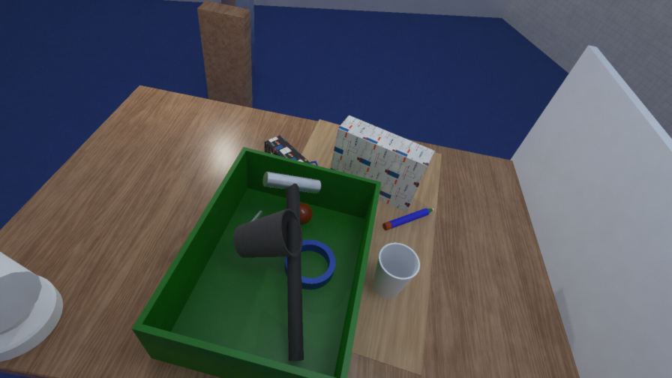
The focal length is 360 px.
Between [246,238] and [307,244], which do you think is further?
[307,244]

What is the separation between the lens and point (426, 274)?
2.507ft

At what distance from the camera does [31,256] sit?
2.183 ft

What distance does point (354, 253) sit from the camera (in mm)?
769

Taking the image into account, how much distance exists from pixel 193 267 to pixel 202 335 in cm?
11.5

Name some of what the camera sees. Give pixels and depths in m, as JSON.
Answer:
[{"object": "marker", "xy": [406, 218], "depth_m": 0.837}, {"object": "cup", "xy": [265, 236], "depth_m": 0.605}, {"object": "box", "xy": [381, 160], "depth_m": 0.804}]

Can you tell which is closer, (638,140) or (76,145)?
(638,140)

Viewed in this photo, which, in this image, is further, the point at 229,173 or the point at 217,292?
the point at 229,173

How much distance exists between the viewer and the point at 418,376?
2.049ft

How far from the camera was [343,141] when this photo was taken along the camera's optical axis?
0.819m

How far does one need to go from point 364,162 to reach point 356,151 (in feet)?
0.101

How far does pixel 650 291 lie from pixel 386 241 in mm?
448

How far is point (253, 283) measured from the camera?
2.260 feet

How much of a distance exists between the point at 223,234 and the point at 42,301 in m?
0.305

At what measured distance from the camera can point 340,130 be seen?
80.2 cm

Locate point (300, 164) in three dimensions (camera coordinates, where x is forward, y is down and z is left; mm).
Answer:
(758, -51, 74)

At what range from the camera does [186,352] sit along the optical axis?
0.520 metres

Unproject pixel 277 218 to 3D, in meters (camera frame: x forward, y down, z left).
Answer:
(0.607, 0.049, 0.097)
